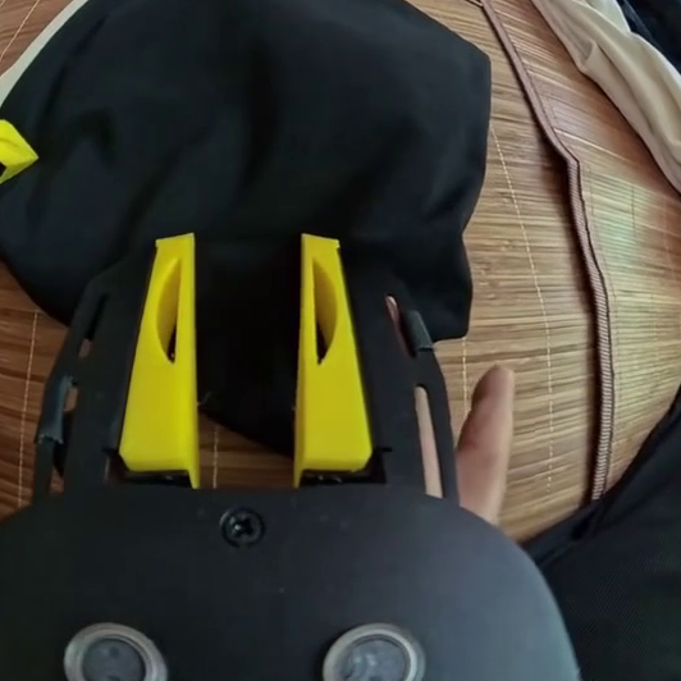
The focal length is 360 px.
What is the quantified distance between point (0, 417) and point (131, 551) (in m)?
0.206

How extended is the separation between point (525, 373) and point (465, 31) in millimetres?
334

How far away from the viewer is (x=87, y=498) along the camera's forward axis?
0.154 ft

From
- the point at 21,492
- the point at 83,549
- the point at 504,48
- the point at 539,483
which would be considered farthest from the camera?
the point at 504,48

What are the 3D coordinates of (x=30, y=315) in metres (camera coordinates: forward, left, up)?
(0.164, 0.187, 0.006)

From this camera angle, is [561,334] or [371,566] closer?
[371,566]

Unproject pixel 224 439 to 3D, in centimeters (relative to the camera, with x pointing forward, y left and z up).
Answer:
(18.7, 6.0, -5.6)

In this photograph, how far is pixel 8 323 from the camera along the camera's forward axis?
0.160 metres

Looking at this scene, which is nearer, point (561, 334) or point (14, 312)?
point (14, 312)

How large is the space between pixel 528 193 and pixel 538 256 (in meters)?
0.052

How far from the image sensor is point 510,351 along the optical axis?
22.7cm

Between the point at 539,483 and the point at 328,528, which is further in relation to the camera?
the point at 539,483

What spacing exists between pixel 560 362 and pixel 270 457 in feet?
0.654

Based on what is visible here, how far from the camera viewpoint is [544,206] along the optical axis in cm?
25.4

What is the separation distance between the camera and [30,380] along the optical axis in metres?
0.161

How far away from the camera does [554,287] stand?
0.797 ft

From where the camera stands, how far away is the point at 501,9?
302 millimetres

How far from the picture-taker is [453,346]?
0.715 ft

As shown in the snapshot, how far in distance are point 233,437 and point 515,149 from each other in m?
0.299

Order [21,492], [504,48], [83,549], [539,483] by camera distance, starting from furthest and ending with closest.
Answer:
[504,48] > [539,483] > [21,492] > [83,549]

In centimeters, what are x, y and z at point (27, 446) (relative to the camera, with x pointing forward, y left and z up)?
(15.7, 17.8, -7.6)

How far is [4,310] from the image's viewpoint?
0.159 meters

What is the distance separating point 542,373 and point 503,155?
0.166 meters
